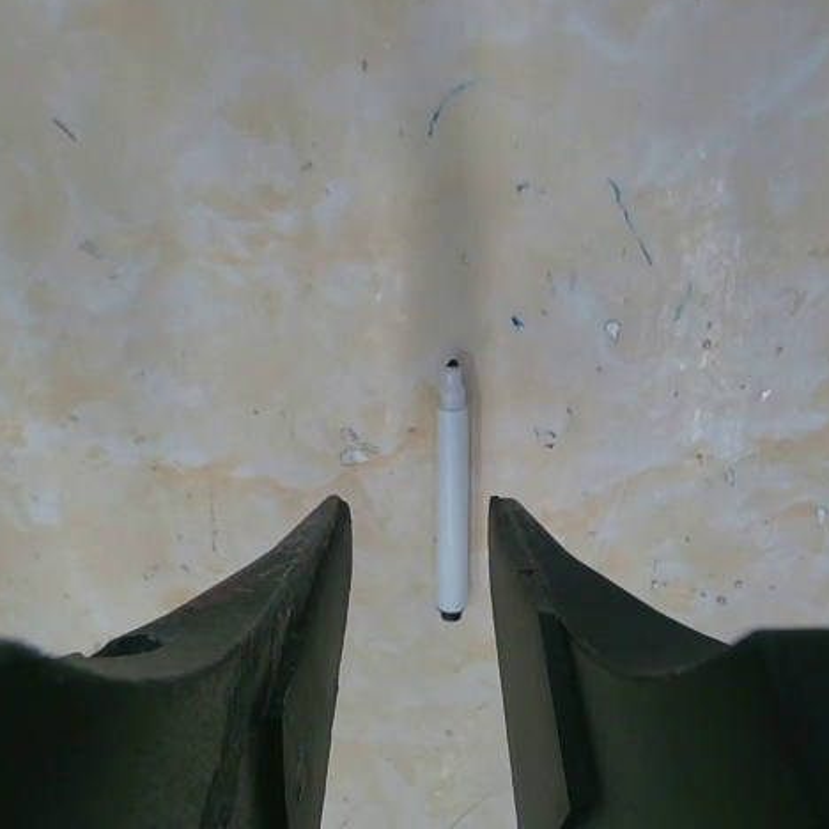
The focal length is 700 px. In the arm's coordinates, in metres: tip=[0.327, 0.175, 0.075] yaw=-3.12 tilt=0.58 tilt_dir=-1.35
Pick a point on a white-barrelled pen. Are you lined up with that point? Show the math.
White-barrelled pen: at (452, 426)
Going straight down, the gripper lands at: (447, 422)
Error right in the image ≈ 0.002 m
Error up in the image ≈ -0.001 m
Image right, in the arm's axes = (cos(yaw), sin(yaw)) = (cos(-3.12), sin(-3.12)) = (-1.000, -0.022)
Image up, in the arm's axes = (-sin(yaw), cos(yaw)) = (0.022, -1.000)
Move = error right × image right + error up × image up = 0.002 × (-1.000, -0.022) + (-0.001) × (0.022, -1.000) = (-0.002, 0.001) m
New position = tip + move = (0.327, 0.175) + (-0.002, 0.001) = (0.325, 0.176) m
Distance to move = √((-0.002)² + 0.001²) = 0.002 m
Lined up (within 0.02 m)? 0.002 < 0.02, so yes
